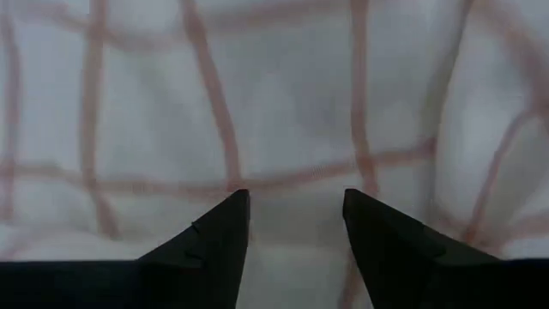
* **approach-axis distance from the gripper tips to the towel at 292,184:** 9 millimeters.
